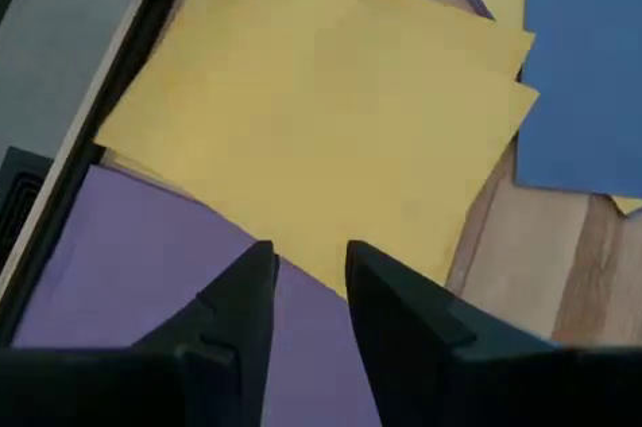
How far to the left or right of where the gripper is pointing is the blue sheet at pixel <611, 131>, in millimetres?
265 to the right
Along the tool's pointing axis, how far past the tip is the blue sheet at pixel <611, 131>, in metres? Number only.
0.252
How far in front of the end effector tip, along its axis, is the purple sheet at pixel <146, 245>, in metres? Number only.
0.239
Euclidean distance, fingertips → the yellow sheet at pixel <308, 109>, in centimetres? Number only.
28.9
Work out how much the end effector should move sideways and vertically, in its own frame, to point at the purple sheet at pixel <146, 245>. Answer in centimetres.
12.1 to the left / 11.9 down
